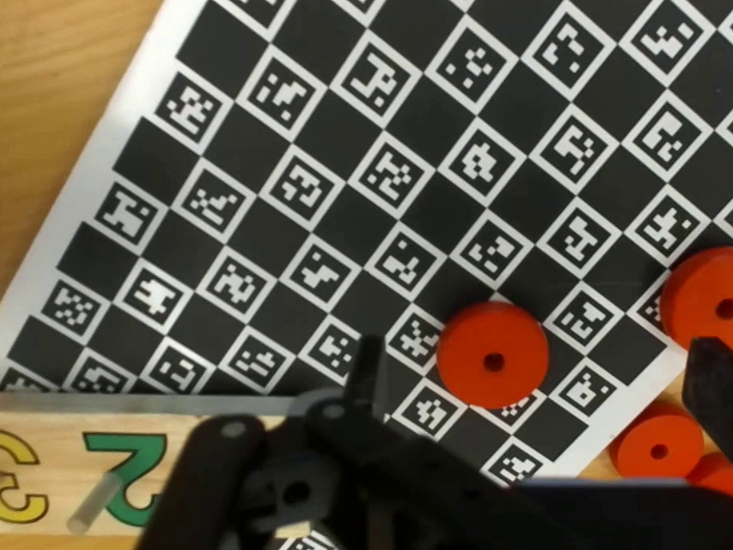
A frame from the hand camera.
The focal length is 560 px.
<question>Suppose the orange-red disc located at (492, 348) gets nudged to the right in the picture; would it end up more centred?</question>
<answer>no</answer>
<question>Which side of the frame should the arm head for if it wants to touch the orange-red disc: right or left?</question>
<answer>right</answer>
